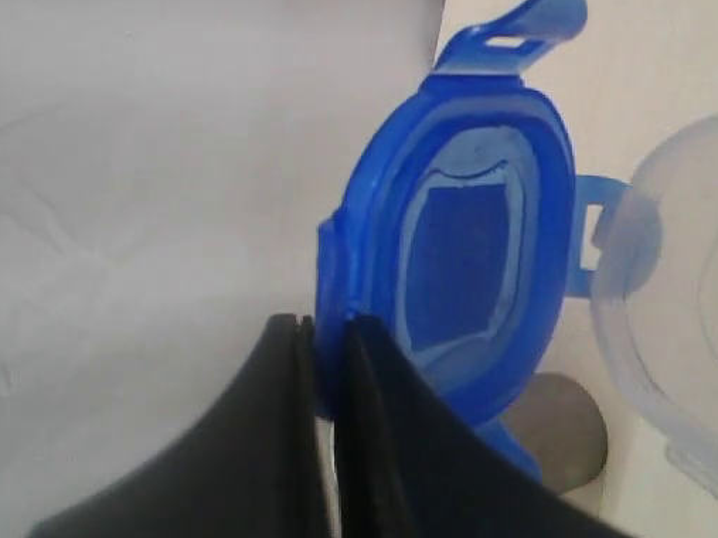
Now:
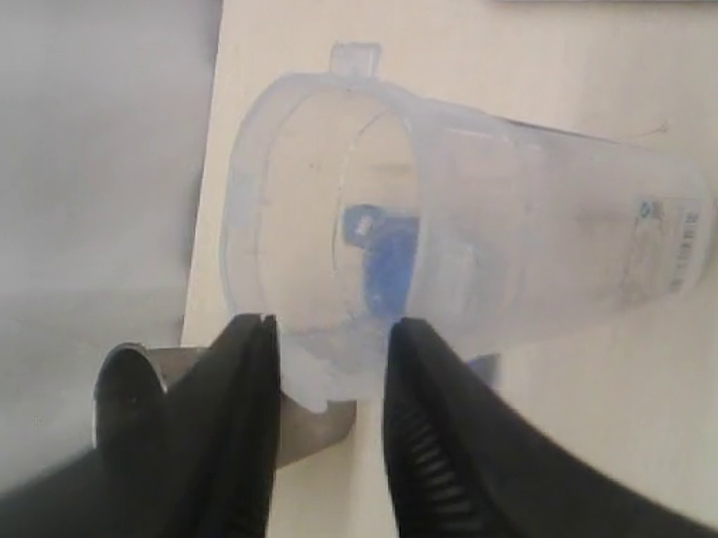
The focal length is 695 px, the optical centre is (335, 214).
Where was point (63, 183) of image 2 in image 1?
[279, 192]
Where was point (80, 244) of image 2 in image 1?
[289, 253]
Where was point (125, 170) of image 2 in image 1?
[335, 180]
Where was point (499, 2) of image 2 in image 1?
out of view
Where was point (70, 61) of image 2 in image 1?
[293, 70]
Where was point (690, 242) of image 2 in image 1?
out of view
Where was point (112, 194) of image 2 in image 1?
[322, 204]
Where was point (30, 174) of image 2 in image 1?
[251, 183]
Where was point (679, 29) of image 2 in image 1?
out of view
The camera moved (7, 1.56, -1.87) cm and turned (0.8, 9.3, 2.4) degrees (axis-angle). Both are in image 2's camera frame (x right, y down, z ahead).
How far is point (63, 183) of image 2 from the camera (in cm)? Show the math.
Match in image 1: (279, 192)
Lens distortion: small
Without the rotation = (279, 192) rotated by (-0.8, -9.3, -2.4) degrees = (162, 206)
Shift in x = 162 - 63 = 99 px
Pixels from centre = 162 - 335 = -173 px
Depth = (focal length * move right - pixels from centre * move ahead) / shift = (695 * 7 - (-173) * (-1.87)) / 99 = (4865 - 323.51) / 99 = 4541.49 / 99 = 45.9 cm
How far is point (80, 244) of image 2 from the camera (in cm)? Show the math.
Match in image 1: (289, 253)
Lens distortion: small
Without the rotation = (289, 253) rotated by (-0.8, -9.3, -2.4) degrees = (175, 268)
Shift in x = 175 - 80 = 95 px
Pixels from centre = 175 - 335 = -160 px
Depth = (focal length * move right - pixels from centre * move ahead) / shift = (695 * 7 - (-160) * (-1.87)) / 95 = (4865 - 299.2) / 95 = 4565.8 / 95 = 48.1 cm
